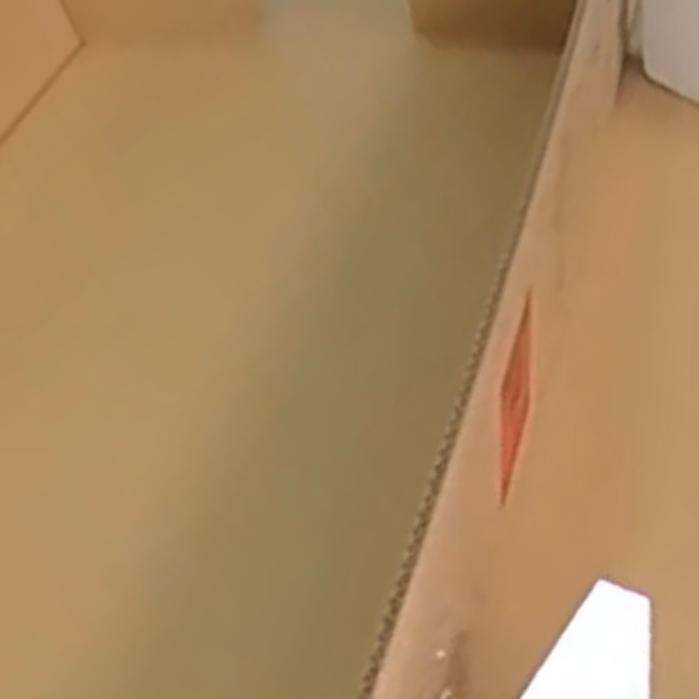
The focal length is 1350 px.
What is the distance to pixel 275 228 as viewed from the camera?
870 mm

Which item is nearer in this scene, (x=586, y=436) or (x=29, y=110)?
(x=586, y=436)

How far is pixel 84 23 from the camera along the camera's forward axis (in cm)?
116.7

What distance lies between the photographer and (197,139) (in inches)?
39.13

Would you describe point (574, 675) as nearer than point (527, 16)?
Yes

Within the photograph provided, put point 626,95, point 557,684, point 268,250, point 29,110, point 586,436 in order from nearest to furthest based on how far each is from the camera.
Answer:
point 557,684
point 586,436
point 268,250
point 626,95
point 29,110

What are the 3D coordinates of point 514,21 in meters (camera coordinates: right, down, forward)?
(0.125, -0.247, 1.032)

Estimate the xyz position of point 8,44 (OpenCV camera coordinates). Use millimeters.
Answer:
(-271, -242, 1117)

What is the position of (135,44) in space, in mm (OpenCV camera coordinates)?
(-177, -253, 1158)

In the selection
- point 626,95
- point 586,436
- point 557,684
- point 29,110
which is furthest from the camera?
point 29,110

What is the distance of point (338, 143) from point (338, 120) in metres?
0.06

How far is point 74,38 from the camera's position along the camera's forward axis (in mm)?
1160

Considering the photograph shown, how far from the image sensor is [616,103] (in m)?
1.00

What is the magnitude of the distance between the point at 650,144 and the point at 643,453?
31.4 centimetres

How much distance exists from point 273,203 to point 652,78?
0.33 meters

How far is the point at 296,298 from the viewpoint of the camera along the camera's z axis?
2.627 feet

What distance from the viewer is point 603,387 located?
77.0cm

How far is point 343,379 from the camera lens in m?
0.75

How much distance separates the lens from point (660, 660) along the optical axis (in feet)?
1.97

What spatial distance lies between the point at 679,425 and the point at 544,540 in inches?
6.00

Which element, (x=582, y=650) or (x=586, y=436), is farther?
(x=586, y=436)

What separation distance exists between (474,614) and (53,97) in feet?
2.36

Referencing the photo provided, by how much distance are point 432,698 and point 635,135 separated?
569 mm
